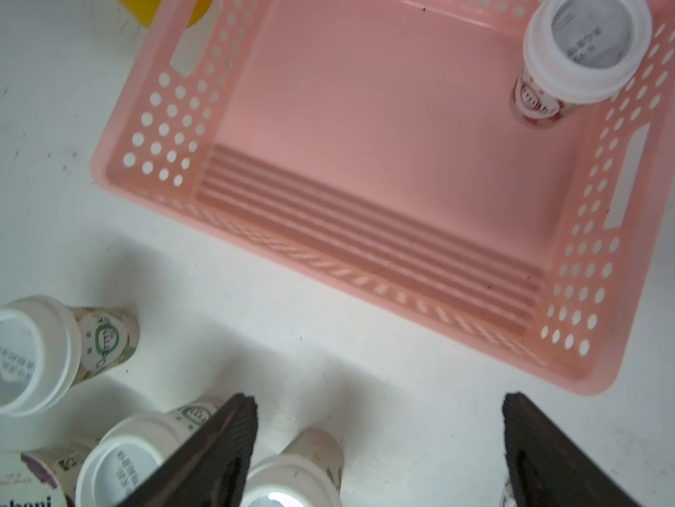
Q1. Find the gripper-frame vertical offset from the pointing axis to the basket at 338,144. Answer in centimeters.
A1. Up: 3.1 centimeters

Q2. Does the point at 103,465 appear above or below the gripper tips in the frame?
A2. Below

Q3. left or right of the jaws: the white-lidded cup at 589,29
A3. Right

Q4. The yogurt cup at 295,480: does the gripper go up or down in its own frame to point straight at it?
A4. Down

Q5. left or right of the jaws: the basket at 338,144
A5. Left

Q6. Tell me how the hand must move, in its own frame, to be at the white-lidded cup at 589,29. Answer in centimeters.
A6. Right: 13.8 centimeters / up: 10.9 centimeters / forward: 17.0 centimeters

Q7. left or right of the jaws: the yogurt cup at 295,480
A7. Left

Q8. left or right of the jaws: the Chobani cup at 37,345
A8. Left

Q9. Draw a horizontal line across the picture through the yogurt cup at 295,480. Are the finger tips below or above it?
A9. Above

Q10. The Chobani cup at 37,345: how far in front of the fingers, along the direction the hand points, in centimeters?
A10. 8.6 centimeters

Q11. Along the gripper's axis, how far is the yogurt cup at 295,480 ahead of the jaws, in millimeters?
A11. 40 millimeters

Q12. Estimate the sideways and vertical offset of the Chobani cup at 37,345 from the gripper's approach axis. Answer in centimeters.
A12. Left: 21.8 centimeters / down: 6.3 centimeters

